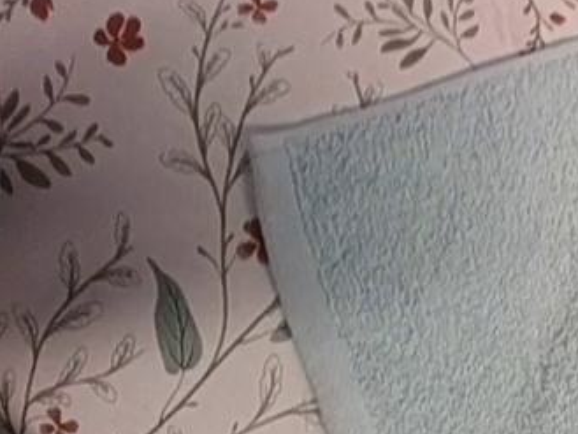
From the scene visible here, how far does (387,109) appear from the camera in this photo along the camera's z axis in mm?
186

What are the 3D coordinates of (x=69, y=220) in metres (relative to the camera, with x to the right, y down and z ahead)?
(-0.068, 0.001, 0.177)

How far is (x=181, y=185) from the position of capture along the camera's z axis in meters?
0.18

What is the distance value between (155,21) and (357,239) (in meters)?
0.10

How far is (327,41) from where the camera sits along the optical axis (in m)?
0.19

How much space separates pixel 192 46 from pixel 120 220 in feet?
0.19

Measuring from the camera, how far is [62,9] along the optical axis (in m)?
0.18

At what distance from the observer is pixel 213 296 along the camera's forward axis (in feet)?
0.58

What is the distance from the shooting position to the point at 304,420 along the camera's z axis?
0.582 ft

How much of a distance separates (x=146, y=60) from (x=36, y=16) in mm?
43

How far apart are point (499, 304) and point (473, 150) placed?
0.168 feet

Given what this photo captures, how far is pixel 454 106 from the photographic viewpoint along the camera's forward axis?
0.19 m

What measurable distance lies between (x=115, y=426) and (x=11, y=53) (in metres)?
0.12

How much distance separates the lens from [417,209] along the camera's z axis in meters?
0.18

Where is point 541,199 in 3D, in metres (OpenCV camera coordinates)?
(0.084, -0.006, 0.188)

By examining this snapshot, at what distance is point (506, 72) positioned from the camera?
0.19 m

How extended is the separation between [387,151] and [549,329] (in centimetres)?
8.1

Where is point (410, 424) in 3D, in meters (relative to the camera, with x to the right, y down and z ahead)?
(0.038, 0.066, 0.179)
